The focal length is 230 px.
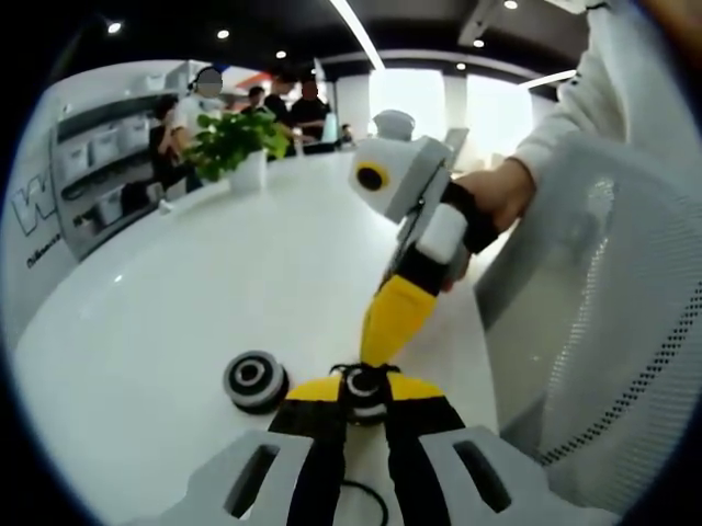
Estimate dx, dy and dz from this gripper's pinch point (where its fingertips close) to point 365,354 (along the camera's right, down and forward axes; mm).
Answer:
(0, -14, 1)

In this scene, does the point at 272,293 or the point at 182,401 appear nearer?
the point at 182,401

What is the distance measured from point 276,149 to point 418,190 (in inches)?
26.68

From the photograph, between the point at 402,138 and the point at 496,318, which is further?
the point at 496,318

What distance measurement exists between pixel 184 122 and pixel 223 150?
3.187ft

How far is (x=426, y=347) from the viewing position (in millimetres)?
161

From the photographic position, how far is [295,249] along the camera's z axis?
304 mm

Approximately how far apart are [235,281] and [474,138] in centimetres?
544.7

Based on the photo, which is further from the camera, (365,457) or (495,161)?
(495,161)

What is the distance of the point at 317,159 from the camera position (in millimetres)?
1388

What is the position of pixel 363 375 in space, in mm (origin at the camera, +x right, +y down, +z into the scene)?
(3, 61, 123)

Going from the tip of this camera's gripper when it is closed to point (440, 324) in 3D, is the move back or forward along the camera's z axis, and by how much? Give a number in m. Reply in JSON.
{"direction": "forward", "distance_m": 0.063}

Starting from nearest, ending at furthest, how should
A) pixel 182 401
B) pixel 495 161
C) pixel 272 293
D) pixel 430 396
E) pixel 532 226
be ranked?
1. pixel 430 396
2. pixel 182 401
3. pixel 532 226
4. pixel 272 293
5. pixel 495 161

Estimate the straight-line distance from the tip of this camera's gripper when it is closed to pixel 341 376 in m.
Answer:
0.01

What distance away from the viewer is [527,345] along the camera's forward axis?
0.14m

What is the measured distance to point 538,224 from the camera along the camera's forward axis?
0.16 metres

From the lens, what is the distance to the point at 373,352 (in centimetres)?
11.5

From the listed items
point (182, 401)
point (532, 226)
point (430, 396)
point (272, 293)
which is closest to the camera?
point (430, 396)

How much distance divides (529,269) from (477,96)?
553.6 centimetres

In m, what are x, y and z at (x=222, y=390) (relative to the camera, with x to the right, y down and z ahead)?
(-0.097, 0.087, 0.128)

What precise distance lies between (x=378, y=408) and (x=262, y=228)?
35.5cm

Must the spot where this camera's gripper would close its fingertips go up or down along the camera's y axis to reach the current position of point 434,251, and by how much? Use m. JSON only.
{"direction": "up", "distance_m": 0.068}

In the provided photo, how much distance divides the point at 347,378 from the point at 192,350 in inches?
5.66

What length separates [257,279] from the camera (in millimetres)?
245

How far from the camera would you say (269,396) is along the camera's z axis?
11.3 centimetres

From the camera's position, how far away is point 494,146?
3.93 m

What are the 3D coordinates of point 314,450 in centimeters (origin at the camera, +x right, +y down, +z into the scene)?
(-1.2, 5.1, 5.0)
